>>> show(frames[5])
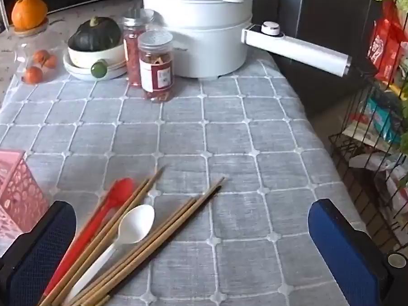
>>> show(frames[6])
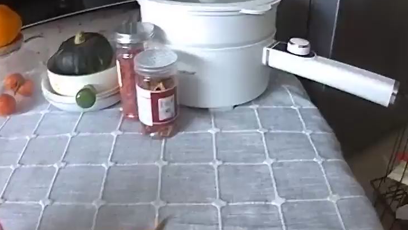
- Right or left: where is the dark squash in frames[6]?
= left
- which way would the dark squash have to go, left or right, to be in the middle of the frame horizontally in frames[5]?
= right
